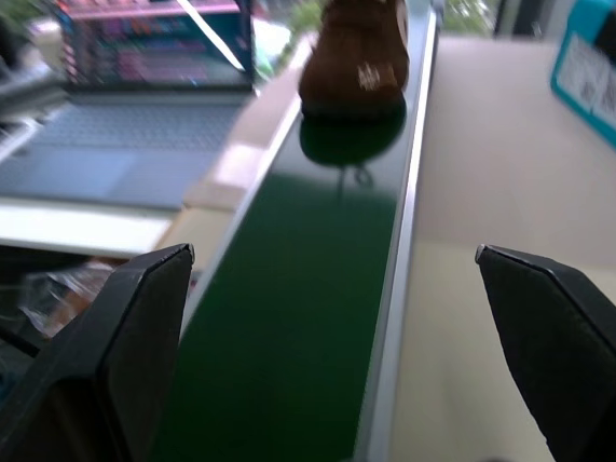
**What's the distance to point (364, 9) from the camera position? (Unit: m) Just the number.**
0.306

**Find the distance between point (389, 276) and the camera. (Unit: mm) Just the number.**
183

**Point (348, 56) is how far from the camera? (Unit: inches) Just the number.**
11.7

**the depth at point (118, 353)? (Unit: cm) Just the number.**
6.2

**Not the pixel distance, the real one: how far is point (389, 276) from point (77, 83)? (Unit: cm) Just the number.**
66.9

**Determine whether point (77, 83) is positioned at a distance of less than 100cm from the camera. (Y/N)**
Y

